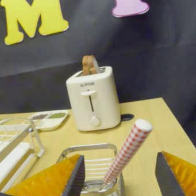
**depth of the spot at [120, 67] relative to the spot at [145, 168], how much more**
52.7 cm.

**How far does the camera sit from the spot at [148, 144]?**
39.1 cm.

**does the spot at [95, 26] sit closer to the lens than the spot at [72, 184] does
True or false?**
False.

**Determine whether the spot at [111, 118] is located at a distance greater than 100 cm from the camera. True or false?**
False.

